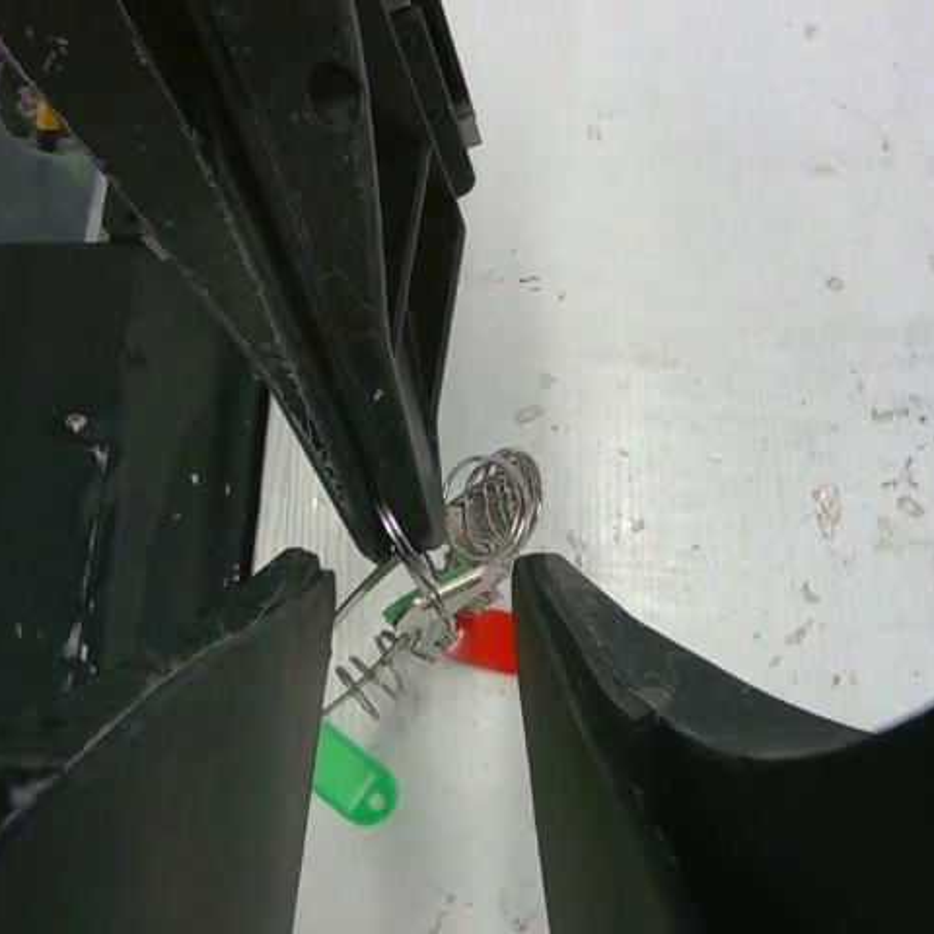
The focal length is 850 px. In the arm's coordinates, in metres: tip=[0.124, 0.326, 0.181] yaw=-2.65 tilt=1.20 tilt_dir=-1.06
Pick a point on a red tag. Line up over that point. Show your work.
Red tag: at (485, 646)
Going straight down, the gripper lands at: (452, 668)
Gap right in the image ≈ 0.013 m
Gap up in the image ≈ 0.008 m
Image right, in the arm's axes = (cos(yaw), sin(yaw)) = (cos(-2.65), sin(-2.65)) = (-0.882, -0.472)
Image up, in the arm's axes = (-sin(yaw), cos(yaw)) = (0.472, -0.882)
Move = gap right × image right + gap up × image up = 0.013 × (-0.882, -0.472) + 0.008 × (0.472, -0.882) = (-0.008, -0.013) m
New position = tip + move = (0.124, 0.326) + (-0.008, -0.013) = (0.116, 0.313) m
Distance to move = √((-0.008)² + (-0.013)²) = 0.015 m
Lined up to begin with (within 0.02 m)? 0.015 < 0.02, so yes
